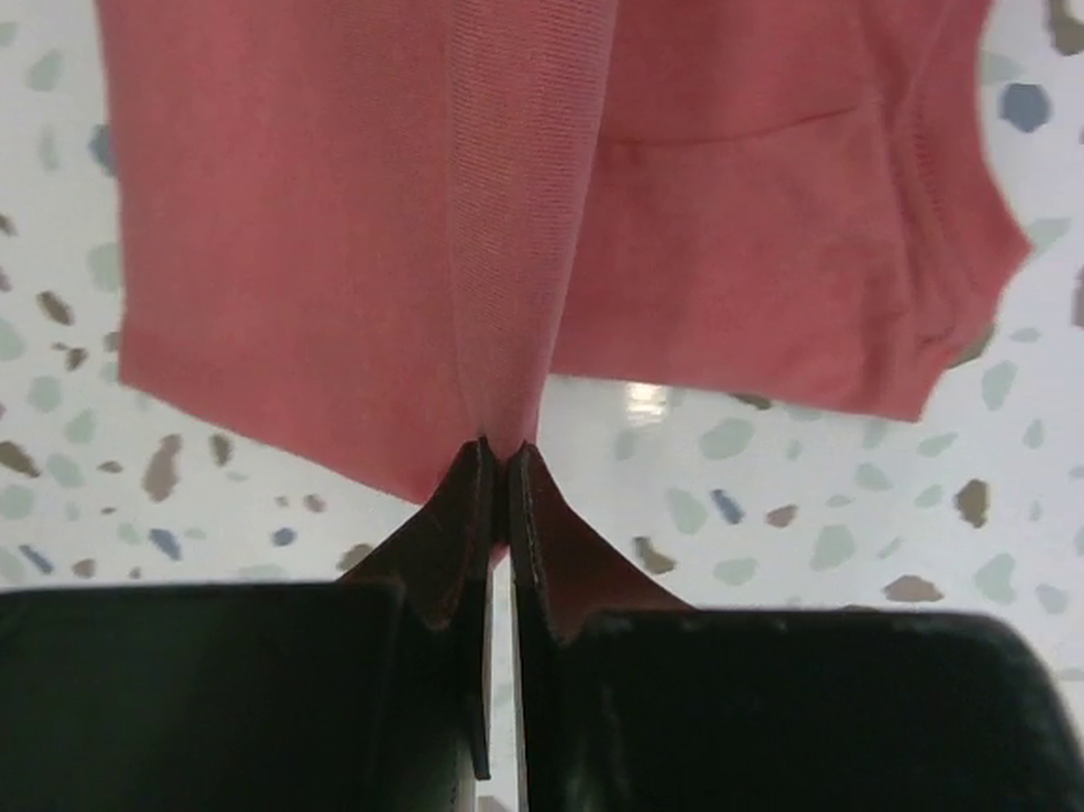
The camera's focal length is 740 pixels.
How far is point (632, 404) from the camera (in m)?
0.25
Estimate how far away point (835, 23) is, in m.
0.20
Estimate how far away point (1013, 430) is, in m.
0.25
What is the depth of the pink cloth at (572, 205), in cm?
23.0
